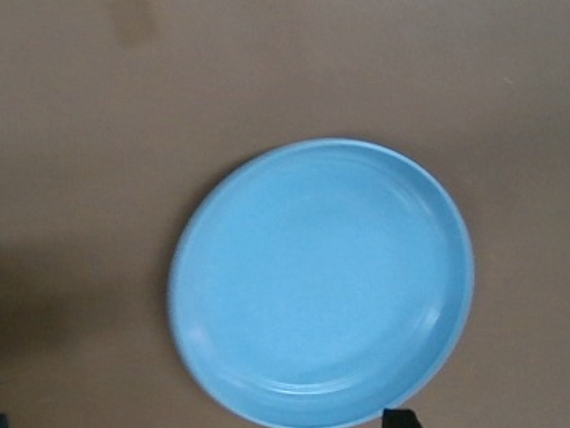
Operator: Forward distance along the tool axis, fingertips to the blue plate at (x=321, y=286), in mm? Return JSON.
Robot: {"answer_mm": 255}
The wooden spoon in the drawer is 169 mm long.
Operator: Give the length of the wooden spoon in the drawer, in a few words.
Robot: 169 mm
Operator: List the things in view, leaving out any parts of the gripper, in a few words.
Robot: blue plate, brown surface
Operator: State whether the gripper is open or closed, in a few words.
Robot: open
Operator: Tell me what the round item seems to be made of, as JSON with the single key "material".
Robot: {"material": "plastic"}
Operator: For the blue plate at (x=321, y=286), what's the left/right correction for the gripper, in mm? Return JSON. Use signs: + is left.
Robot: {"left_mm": -64}
